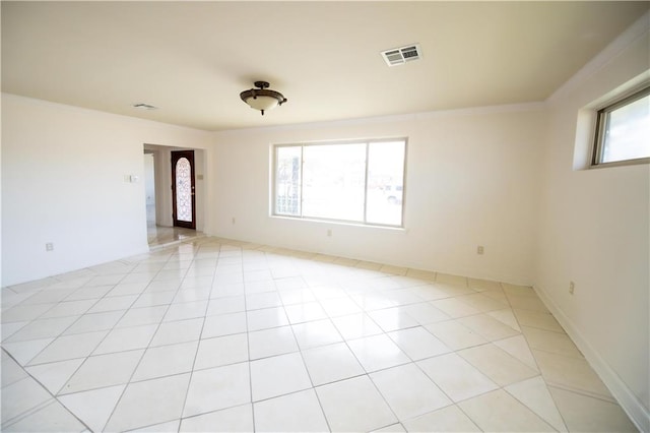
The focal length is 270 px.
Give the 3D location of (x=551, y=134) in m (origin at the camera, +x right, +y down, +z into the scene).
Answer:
(2.68, -0.97, 3.21)

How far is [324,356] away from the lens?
2113 mm

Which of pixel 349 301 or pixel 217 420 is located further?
pixel 349 301

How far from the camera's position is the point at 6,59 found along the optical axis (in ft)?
7.72

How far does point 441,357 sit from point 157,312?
2.68 meters

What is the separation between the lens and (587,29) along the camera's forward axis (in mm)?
1808

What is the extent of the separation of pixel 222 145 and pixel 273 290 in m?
3.86

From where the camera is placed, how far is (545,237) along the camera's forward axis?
3.24m

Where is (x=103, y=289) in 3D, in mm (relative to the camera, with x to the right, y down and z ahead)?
(-2704, 885, 3303)

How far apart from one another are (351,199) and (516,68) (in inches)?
114

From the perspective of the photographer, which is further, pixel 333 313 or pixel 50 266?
pixel 50 266

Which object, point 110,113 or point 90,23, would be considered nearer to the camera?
point 90,23

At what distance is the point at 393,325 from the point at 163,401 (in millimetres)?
1885

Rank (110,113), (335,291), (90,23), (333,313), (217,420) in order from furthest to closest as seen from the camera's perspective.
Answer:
(110,113) → (335,291) → (333,313) → (90,23) → (217,420)

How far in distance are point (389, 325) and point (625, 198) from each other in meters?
1.98

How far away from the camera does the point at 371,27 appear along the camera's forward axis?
1.83 metres

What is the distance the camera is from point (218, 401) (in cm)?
167

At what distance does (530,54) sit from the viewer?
84.9 inches

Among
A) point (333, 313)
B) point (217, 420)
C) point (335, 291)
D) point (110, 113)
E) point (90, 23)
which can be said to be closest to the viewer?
point (217, 420)

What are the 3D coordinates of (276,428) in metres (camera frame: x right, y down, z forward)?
(-0.27, 1.17, 1.49)

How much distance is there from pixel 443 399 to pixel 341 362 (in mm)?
706

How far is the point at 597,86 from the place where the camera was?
224cm

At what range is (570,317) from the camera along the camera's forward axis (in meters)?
2.47
